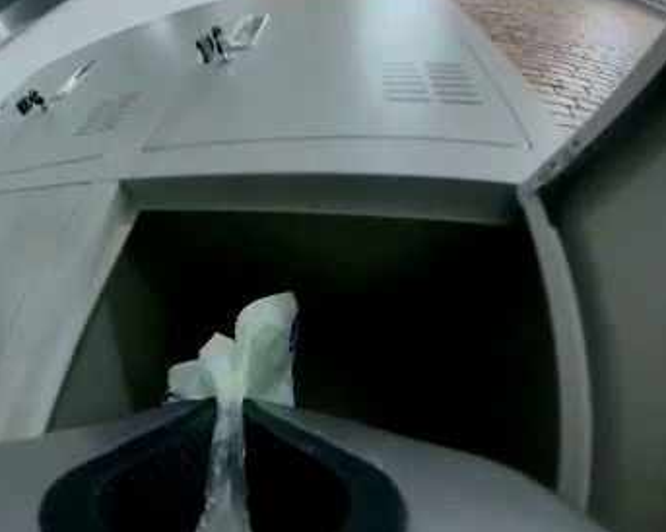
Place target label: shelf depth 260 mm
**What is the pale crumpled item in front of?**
The pale crumpled item is in front of the dark opening of a locker.

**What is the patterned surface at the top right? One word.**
Bricks

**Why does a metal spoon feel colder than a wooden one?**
Metal conducts heat away from your hand faster than wood does.

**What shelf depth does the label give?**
The label gives a shelf depth of 260 mm.

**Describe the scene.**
A gripper holds a crumpled, pale plastic item in front of an open grey locker with a dark interior. Other closed locker doors with vent slots and latches are visible above. A patch of brick-patterned floor shows in the top right corner.

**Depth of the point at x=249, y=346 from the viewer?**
The camera is 11.0 cm from the point at x=249, y=346.

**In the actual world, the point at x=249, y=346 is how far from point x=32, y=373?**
Looks like 12.8 cm.

